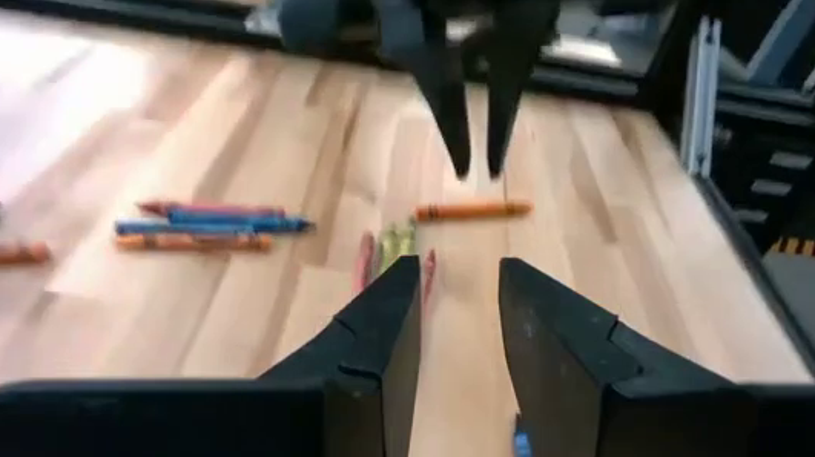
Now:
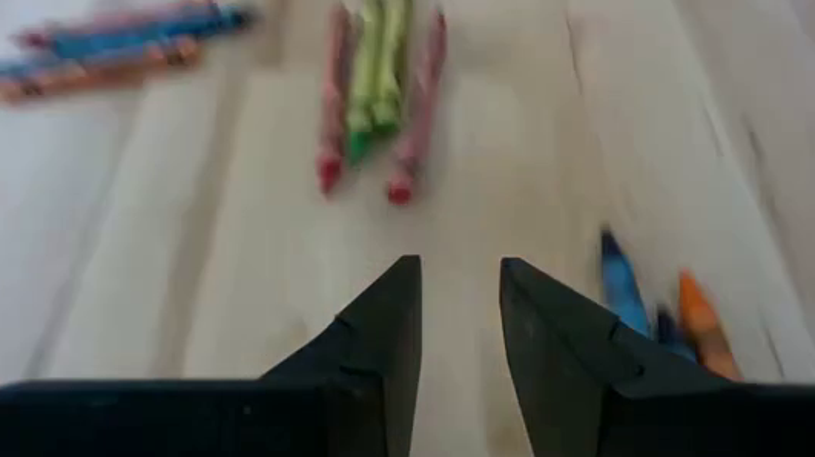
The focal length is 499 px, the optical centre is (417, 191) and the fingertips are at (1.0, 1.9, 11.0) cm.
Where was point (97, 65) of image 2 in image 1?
[200, 236]
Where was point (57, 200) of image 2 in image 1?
[162, 330]
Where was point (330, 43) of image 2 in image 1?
[360, 257]
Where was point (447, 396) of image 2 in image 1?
out of view
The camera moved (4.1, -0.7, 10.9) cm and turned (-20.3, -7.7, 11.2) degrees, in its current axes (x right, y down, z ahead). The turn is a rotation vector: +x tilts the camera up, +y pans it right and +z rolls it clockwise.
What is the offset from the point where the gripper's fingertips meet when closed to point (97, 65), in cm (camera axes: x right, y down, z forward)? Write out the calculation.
In image 1: (200, 236)
Lens distortion: small
Without the rotation = (200, 236) rotated by (20.3, 7.7, -11.2) degrees = (268, 93)
Disparity in x = 268 − 97 = 171 px
Pixels from centre = 268 − 417 = -149 px
Depth = (focal length × move right − pixels from centre × move ahead) / disparity = (499 × 4.1 − (-149) × 10.9) / 171 = (2045.9 − (-1624.1)) / 171 = 3670 / 171 = 21.5 cm
Right of the camera ≈ -14.0 cm
Down from the camera ≈ -5.5 cm
Offset = (right, down, depth) − fingertips = (-14.0, -5.5, 21.5) − (1.0, 1.9, 11.0) = (-15.0, -7.4, 10.5) cm
If I closed now, would that point be between the fingertips? no
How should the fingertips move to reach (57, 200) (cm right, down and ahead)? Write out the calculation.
In image 1: (162, 330)
Lens distortion: small
Without the rotation = (162, 330) rotated by (20.3, 7.7, -11.2) degrees = (263, 184)
Disparity in x = 263 − 57 = 206 px
Pixels from centre = 263 − 417 = -154 px
Depth = (focal length × move right − pixels from centre × move ahead) / disparity = (499 × 4.1 − (-154) × 10.9) / 206 = (2045.9 − (-1678.6)) / 206 = 3724.5 / 206 = 18.1 cm
Right of the camera = (x − centre x) × depth / focal length = (57 − 417) × 18.1 / 499 = -13.1 cm
Down from the camera = (y − centre y) × depth / focal length = (200 − 191) × 18.1 / 499 = 0.3 cm
Offset = (right, down, depth) − fingertips = (-13.1, 0.3, 18.1) − (1.0, 1.9, 11.0) = (-14.1, -1.6, 7.1) cm
If I closed now, would that point be between the fingertips? no
